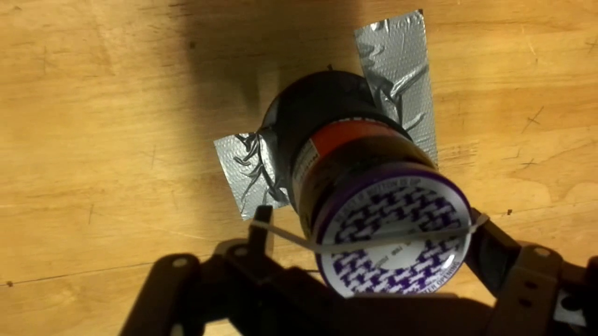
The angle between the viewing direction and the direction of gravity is 24 deg.
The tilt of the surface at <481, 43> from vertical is 90 deg.
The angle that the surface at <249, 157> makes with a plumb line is 87 deg.
